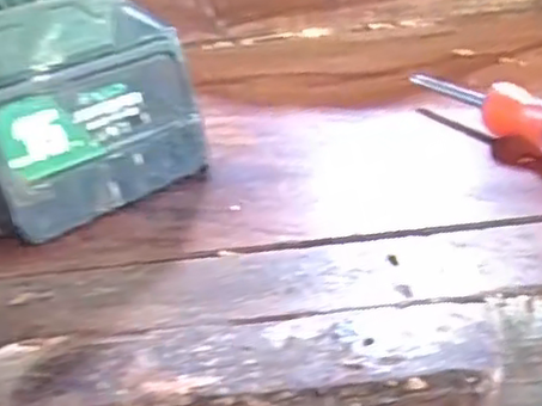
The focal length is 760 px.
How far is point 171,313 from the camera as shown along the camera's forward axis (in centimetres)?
28.9

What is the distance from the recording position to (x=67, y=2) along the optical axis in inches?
13.89

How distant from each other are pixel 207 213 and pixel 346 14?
0.33m

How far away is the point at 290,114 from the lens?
47.2cm

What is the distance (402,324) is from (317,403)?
4.2 centimetres

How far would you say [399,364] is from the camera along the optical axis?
233 millimetres

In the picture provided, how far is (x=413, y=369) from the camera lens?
0.23m

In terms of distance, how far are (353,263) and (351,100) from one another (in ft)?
0.66

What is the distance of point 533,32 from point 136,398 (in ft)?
1.43

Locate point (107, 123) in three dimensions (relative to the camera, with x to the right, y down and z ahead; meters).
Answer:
(-0.068, -0.034, 0.372)

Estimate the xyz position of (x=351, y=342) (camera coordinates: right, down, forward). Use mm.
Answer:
(26, 46, 248)

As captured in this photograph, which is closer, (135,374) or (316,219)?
(135,374)

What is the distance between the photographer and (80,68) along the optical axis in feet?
1.18

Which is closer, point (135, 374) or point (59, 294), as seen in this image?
point (135, 374)

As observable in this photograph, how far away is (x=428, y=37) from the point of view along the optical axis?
0.59 metres

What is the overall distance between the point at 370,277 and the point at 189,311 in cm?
6.6

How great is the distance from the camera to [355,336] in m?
0.25

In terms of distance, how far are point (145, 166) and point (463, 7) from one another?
33.7 centimetres

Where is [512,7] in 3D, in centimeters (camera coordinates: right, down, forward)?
(19.3, -15.8, 60.3)

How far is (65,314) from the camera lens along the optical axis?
304mm
